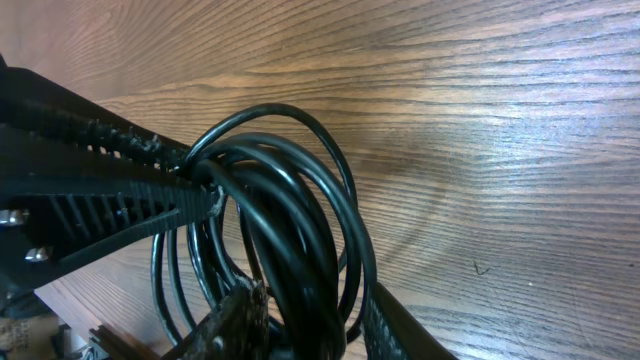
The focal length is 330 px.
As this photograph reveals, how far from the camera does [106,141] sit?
0.119 meters

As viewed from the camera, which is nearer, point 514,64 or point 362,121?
point 514,64

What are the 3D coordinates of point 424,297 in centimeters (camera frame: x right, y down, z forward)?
(7.1, 7.8, 21.3)

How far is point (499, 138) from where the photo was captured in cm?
18.2

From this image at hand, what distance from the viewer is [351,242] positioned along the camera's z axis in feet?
0.348

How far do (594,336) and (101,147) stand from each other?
0.795ft

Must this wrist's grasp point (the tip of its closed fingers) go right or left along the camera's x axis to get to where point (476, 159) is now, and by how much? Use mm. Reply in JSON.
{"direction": "right", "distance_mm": 94}

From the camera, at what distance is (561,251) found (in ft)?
0.551

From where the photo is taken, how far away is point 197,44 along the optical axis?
343 mm

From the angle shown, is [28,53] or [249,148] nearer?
[249,148]

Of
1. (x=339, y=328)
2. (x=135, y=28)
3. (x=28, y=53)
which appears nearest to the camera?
(x=339, y=328)

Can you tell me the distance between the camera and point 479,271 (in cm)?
19.2

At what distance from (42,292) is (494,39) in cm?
99.5

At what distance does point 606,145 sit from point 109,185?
0.215m

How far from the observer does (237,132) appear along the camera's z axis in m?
0.312

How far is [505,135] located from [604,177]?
0.158 feet

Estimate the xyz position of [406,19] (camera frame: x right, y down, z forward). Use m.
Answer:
(0.058, -0.103, 0.210)

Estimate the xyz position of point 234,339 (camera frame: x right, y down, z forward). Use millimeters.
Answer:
(-16, 32, 64)

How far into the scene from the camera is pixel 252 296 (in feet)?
0.272

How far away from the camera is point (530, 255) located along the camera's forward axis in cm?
17.6

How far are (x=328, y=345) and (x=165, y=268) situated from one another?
0.363 meters

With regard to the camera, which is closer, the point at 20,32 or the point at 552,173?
the point at 552,173

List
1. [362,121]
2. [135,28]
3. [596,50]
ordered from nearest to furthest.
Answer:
[596,50] < [362,121] < [135,28]

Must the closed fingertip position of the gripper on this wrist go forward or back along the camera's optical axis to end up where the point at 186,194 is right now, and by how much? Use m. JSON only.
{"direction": "forward", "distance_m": 0.025}

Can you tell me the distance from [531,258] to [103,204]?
0.206 meters

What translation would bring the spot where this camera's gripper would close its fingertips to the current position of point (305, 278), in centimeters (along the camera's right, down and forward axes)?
(-0.3, -0.5, 0.3)

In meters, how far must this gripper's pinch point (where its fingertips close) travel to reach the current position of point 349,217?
0.026
